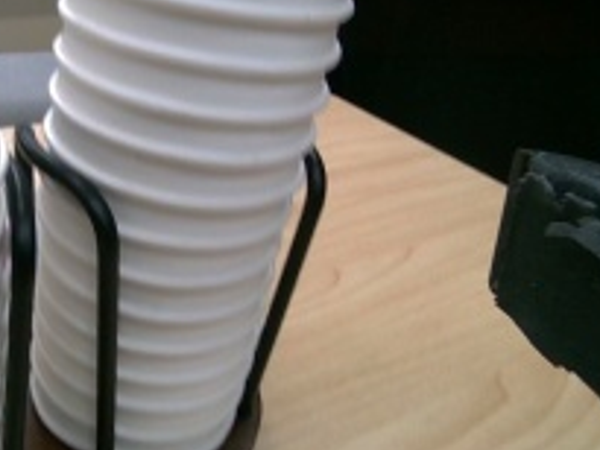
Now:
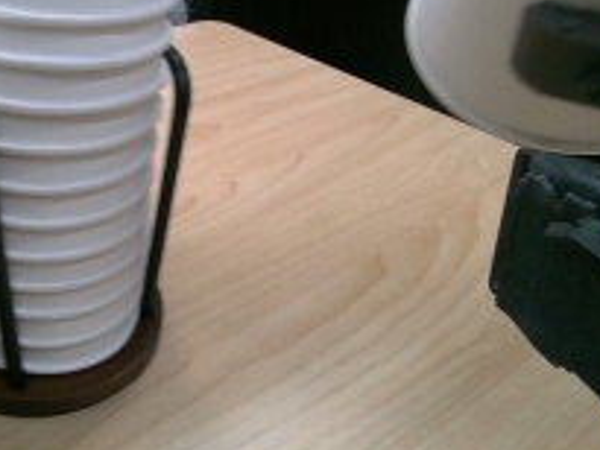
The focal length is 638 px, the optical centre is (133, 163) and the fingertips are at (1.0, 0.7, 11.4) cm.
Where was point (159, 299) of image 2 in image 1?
[258, 397]
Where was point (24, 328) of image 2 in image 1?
[121, 414]
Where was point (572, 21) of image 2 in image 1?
out of view
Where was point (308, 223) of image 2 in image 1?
[418, 328]
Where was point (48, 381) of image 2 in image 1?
out of view
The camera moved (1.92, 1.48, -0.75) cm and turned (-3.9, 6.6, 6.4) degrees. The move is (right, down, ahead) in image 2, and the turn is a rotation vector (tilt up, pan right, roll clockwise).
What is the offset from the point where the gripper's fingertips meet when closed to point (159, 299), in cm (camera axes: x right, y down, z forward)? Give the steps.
Same point in image 1: (258, 397)
Lens distortion: small
With the camera's turn undone = (258, 397) rotated by (3.9, -6.6, -6.4) degrees = (203, 335)
Shift in x = 203 − 159 = 44 px
Pixels from centre = 203 − 133 = 70 px
Depth = (focal length × move right − pixels from centre × move ahead) / shift = (638 × 1.92 − 70 × (-0.75)) / 44 = (1224.96 − (-52.5)) / 44 = 1277.46 / 44 = 29.0 cm
Right of the camera = (x − centre x) × depth / focal length = (159 − 133) × 29.0 / 638 = 1.2 cm
Down from the camera = (y − centre y) × depth / focal length = (299 − 163) × 29.0 / 638 = 6.2 cm
Offset = (right, down, depth) − fingertips = (1.2, 6.2, 29.0) − (1.0, 0.7, 11.4) = (0.2, 5.5, 17.6) cm
Is that point where the fingertips would close? no
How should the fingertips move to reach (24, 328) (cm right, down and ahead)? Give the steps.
Same point in image 1: (121, 414)
Lens distortion: small
With the camera's turn undone = (121, 414) rotated by (3.9, -6.6, -6.4) degrees = (74, 370)
Shift in x = 74 − 24 = 50 px
Pixels from centre = 74 − 133 = -59 px
Depth = (focal length × move right − pixels from centre × move ahead) / shift = (638 × 1.92 − (-59) × (-0.75)) / 50 = (1224.96 − 44.25) / 50 = 1180.71 / 50 = 23.6 cm
Right of the camera = (x − centre x) × depth / focal length = (24 − 133) × 23.6 / 638 = -4.0 cm
Down from the camera = (y − centre y) × depth / focal length = (328 − 163) × 23.6 / 638 = 6.1 cm
Offset = (right, down, depth) − fingertips = (-4.0, 6.1, 23.6) − (1.0, 0.7, 11.4) = (-5.0, 5.4, 12.2) cm
Is that point where the fingertips would close? no
